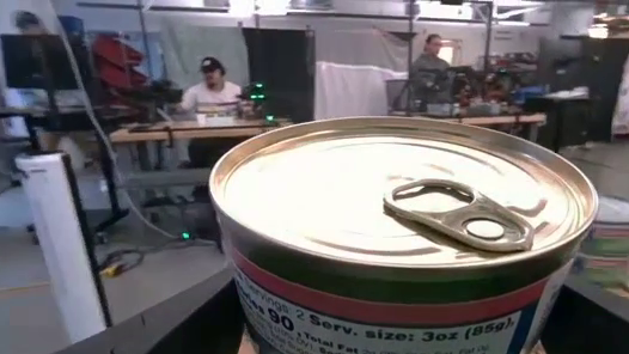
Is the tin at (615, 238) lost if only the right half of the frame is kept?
no
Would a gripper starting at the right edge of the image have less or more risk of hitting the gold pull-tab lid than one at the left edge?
more
